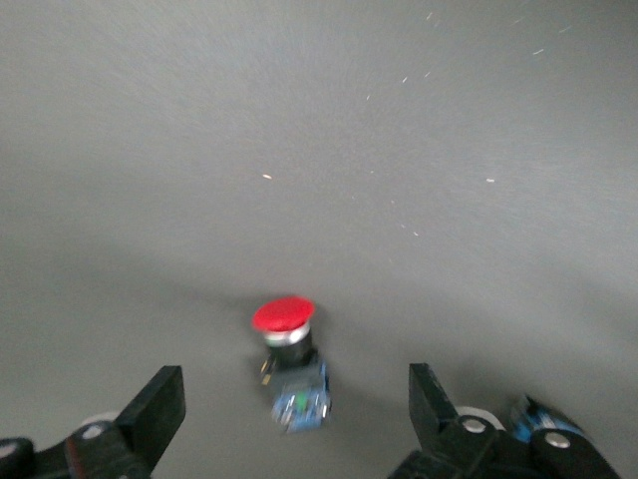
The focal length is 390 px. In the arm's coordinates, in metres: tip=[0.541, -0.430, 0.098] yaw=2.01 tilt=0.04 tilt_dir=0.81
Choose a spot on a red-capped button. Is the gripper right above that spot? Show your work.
Red-capped button: pixel (282, 314)
Going straight down, the gripper lands at: (303, 330)
Offset right in the image: about -0.013 m
Offset up in the image: about 0.010 m
Image right, in the arm's axes = (cos(yaw), sin(yaw)) = (cos(2.01), sin(2.01)) = (-0.425, 0.905)
Image up, in the arm's axes = (-sin(yaw), cos(yaw)) = (-0.905, -0.425)
Move = offset right * image right + offset up * image up = -0.013 * (-0.425, 0.905) + 0.010 * (-0.905, -0.425) = (-0.004, -0.016) m
Target = tip + move = (0.541, -0.430) + (-0.004, -0.016) = (0.537, -0.446) m
Distance to move = sqrt((-0.004)^2 + (-0.016)^2) = 0.016 m
Lined up (within 0.02 m)? 0.016 < 0.02, so yes
